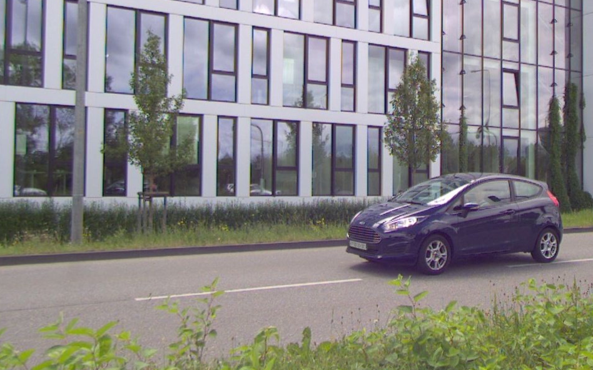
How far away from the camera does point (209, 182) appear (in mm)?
23830

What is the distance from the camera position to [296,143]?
83.7 ft

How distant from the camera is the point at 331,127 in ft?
86.8

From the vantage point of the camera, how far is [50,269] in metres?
9.22

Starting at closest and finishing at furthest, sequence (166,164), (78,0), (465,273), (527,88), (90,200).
(465,273) < (78,0) < (166,164) < (90,200) < (527,88)

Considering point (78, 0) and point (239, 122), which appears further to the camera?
point (239, 122)

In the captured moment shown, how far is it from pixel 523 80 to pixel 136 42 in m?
22.7

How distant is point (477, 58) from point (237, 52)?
46.1 feet

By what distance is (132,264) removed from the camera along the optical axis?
31.0 feet

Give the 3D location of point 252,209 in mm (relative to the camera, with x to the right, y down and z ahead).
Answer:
(-1608, 853, 23433)

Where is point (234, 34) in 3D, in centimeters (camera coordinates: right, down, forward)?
(-240, -566, 2430)

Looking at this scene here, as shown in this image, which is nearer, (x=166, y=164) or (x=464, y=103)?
(x=166, y=164)

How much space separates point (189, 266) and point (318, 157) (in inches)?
872

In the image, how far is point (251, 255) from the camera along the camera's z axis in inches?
406

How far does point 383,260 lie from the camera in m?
9.88

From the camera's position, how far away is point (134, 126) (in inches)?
733

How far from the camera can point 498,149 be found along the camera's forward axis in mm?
31830

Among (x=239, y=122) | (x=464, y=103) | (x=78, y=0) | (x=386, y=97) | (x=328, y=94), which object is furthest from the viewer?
(x=464, y=103)

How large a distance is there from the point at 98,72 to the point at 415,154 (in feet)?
37.7

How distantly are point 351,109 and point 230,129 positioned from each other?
5467 millimetres

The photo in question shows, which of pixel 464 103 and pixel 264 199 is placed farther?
pixel 464 103

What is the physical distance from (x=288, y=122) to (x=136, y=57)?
44.1 ft

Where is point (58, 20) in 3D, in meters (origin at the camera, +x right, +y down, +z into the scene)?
(-7.95, -5.34, 21.58)
